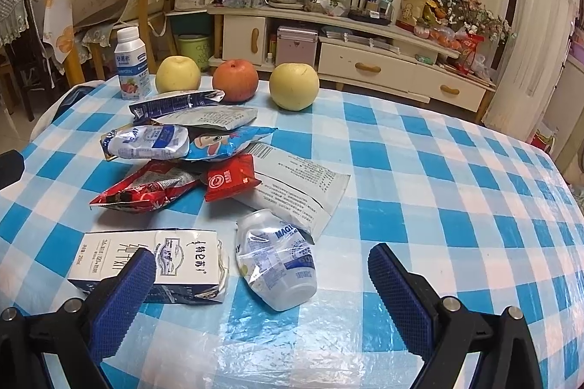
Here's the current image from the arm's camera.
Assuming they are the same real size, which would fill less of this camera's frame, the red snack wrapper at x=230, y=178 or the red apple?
The red apple
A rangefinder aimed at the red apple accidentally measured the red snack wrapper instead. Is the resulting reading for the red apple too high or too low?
Too low
